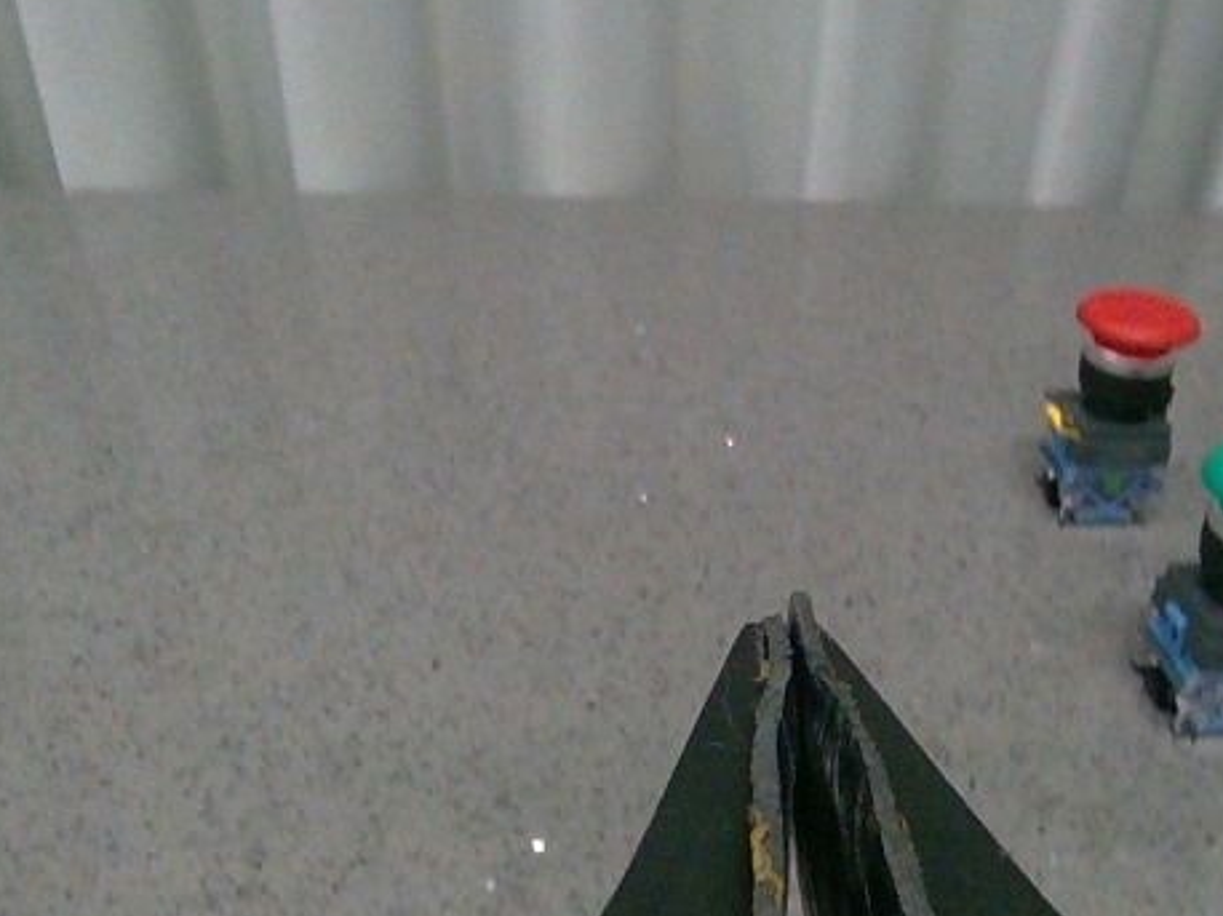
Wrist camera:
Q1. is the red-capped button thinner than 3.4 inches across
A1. yes

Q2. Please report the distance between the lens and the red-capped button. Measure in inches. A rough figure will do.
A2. 13 inches

